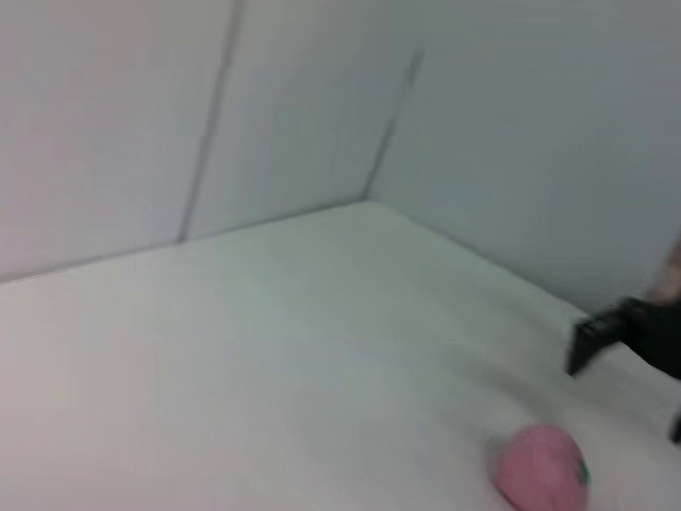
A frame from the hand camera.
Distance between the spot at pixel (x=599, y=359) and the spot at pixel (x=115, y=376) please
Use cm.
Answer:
Around 50.8 centimetres
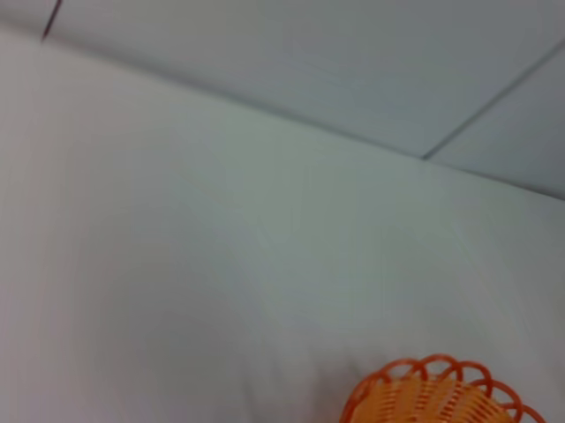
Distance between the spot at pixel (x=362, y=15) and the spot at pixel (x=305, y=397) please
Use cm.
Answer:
Around 25.3 centimetres
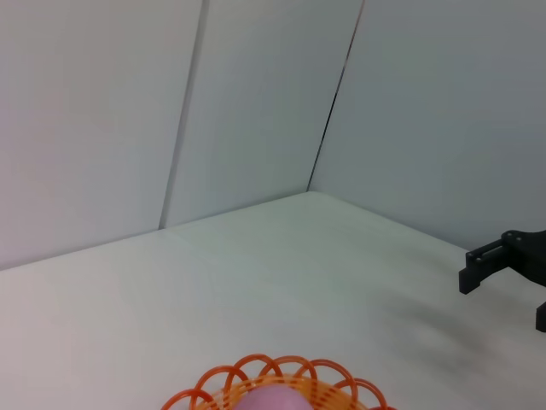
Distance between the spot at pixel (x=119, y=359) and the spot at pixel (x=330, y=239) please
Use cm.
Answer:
Around 38.1 centimetres
